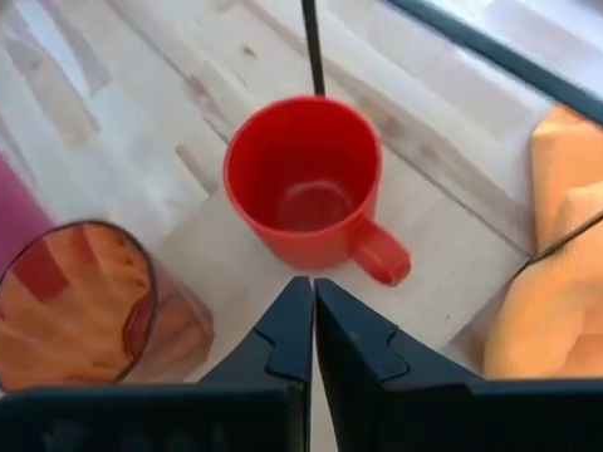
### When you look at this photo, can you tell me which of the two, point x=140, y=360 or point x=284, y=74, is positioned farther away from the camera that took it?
point x=284, y=74

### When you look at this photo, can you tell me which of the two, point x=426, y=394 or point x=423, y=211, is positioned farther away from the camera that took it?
point x=423, y=211

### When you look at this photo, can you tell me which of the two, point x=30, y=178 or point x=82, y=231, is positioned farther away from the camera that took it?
point x=30, y=178

